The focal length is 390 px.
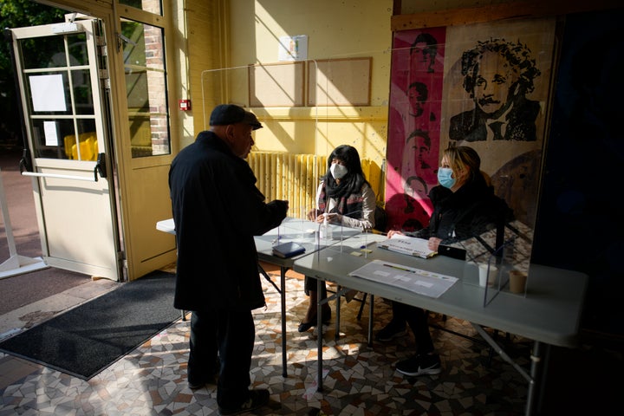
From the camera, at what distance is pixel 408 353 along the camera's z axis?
249cm

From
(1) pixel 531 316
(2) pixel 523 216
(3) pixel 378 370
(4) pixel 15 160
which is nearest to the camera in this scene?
(1) pixel 531 316

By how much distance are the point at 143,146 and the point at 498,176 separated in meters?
3.10

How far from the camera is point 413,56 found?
3.11m

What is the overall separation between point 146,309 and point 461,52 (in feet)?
10.2

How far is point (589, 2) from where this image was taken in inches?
94.5

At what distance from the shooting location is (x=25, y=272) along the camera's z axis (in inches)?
144

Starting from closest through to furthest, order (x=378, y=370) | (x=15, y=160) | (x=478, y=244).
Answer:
1. (x=478, y=244)
2. (x=378, y=370)
3. (x=15, y=160)

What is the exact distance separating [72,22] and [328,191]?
249 cm

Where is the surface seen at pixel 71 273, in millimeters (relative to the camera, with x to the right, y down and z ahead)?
(-2303, 627, 3738)

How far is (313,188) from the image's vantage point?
12.5 ft

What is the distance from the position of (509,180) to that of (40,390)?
3.28 meters

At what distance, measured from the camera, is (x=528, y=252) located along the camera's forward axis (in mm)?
1909

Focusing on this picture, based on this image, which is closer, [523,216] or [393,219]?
[523,216]

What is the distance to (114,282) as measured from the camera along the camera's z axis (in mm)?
3553

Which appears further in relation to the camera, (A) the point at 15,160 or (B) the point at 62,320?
(A) the point at 15,160

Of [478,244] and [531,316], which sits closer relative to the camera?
[531,316]

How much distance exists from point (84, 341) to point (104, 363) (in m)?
0.34

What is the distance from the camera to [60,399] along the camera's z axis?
207 cm

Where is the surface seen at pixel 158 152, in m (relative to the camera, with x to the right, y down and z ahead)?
(-1.53, -0.55, 3.87)

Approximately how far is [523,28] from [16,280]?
183 inches

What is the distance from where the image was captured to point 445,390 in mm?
2150

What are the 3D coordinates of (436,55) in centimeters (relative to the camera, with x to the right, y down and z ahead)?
(96, -118, 302)
